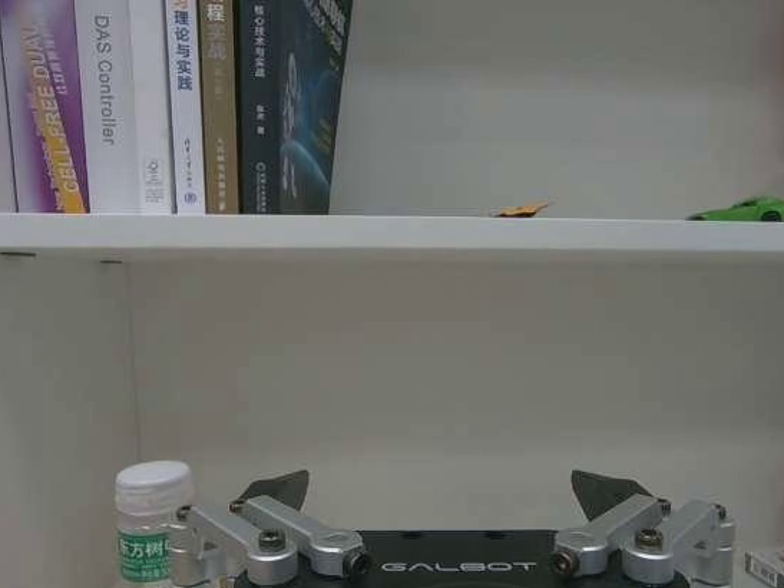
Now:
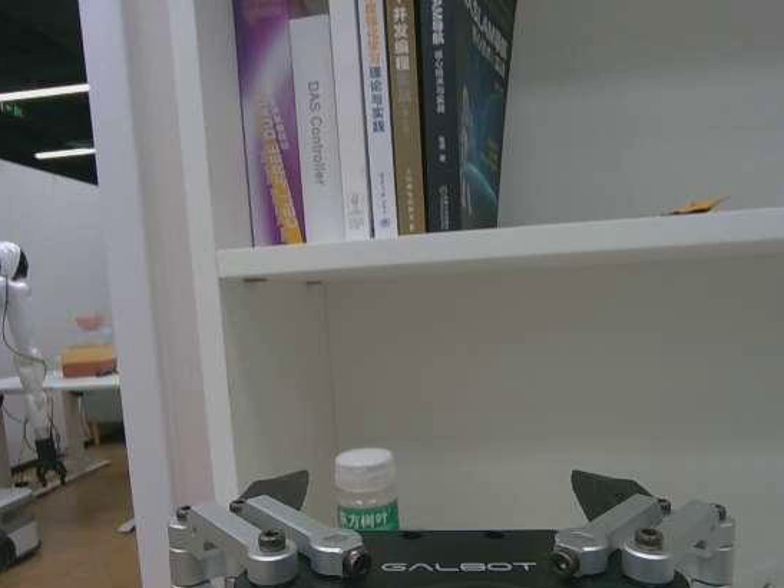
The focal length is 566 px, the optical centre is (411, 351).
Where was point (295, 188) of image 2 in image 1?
[76, 145]
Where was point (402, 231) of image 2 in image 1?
[210, 209]
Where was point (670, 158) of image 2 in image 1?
[501, 161]
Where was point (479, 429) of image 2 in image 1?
[304, 430]
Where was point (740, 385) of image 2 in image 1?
[556, 385]
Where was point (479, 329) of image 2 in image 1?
[306, 322]
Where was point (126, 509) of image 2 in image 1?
out of view
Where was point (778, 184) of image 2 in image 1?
[595, 197]
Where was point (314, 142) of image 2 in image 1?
[102, 91]
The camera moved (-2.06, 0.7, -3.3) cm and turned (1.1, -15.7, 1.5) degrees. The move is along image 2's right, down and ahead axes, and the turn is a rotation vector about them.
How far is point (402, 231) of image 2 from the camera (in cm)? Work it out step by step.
Match in image 1: (210, 209)
Lens distortion: small
Without the rotation = (210, 209) rotated by (-1.1, 15.7, -1.5) degrees = (370, 231)
Shift in x = 370 - 402 = -32 px
Pixels from centre = 370 - 411 = -41 px
Depth = (focal length * move right - pixels from centre * move ahead) / shift = (566 * (-2.06) - (-41) * (-3.3)) / (-32) = (-1165.96 - 135.3) / (-32) = -1301.26 / (-32) = 40.7 cm
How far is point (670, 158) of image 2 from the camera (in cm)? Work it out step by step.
Match in image 1: (501, 161)
Lens distortion: small
Without the rotation = (501, 161) rotated by (-1.1, 15.7, -1.5) degrees = (665, 153)
Shift in x = 665 - 670 = -5 px, too small to triangulate
Estimated depth: about 54.7 cm
